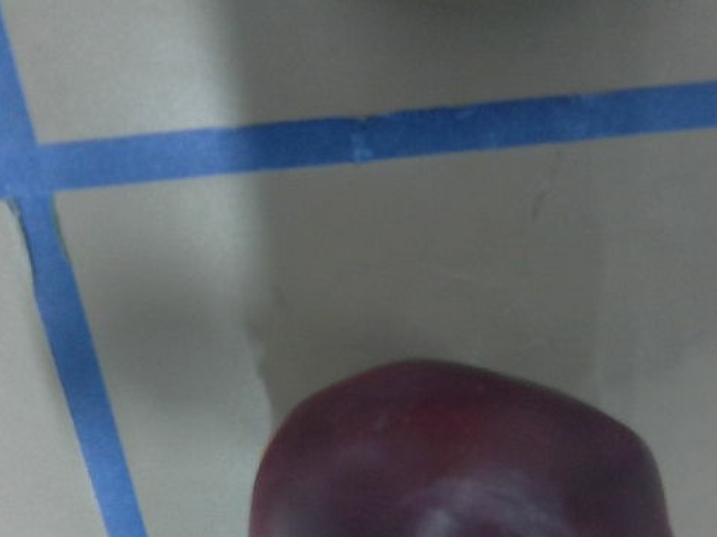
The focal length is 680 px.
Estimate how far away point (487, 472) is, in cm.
13.2
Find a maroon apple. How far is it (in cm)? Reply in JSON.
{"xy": [456, 518], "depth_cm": 12.9}
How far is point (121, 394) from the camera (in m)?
0.164
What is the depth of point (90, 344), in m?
0.159
